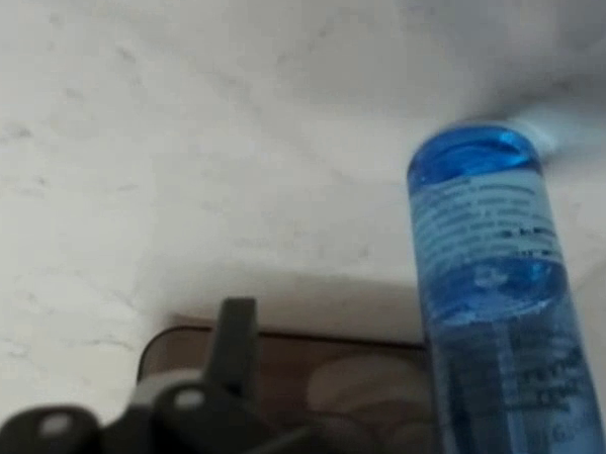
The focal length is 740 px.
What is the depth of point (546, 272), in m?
0.156
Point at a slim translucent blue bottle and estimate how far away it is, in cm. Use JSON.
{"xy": [523, 437], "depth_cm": 14.0}
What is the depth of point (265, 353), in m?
0.246
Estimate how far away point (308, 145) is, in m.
0.169
